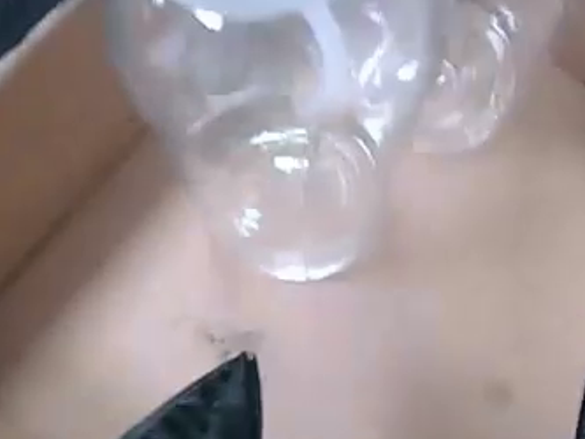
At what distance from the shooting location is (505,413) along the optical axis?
17.0cm

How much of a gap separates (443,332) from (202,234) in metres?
0.059

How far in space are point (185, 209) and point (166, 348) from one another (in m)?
0.032

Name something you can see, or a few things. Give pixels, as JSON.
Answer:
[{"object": "capped bottle", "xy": [290, 164]}]

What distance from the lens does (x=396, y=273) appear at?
0.586ft

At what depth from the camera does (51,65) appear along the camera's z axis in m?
0.142

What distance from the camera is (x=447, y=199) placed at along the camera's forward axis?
7.14 inches

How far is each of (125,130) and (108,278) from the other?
33mm

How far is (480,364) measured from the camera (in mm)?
173

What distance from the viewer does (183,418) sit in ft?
0.365

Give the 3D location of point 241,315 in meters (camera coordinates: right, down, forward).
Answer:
(-0.011, 0.021, 0.178)

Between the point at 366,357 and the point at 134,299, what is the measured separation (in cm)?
5.3

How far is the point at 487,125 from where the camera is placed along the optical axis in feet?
0.597

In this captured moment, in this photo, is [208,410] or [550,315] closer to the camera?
[208,410]

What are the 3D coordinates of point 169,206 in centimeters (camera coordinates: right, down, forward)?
(-2.8, -0.3, 18.4)

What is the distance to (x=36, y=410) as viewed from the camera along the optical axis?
17.4cm

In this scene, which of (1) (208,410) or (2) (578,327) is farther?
(2) (578,327)
